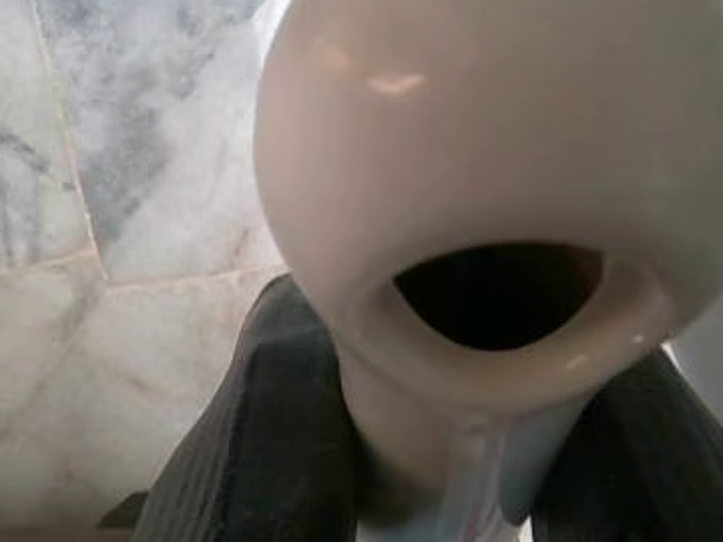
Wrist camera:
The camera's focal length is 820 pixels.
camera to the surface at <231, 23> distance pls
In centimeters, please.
62.8 cm.

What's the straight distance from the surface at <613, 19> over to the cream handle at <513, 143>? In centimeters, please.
It comes to 1.2 cm.

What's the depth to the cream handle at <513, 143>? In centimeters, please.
I'd say 6.2 cm.

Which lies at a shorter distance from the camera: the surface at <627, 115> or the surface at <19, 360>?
Pretty sure it's the surface at <627, 115>.

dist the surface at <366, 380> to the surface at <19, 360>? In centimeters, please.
Straight line: 74.6 cm.

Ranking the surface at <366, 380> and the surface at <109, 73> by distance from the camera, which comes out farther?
Probably the surface at <109, 73>.

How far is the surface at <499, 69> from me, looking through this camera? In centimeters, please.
Approximately 6.2 cm.

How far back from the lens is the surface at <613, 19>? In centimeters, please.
Depth: 6.0 cm.

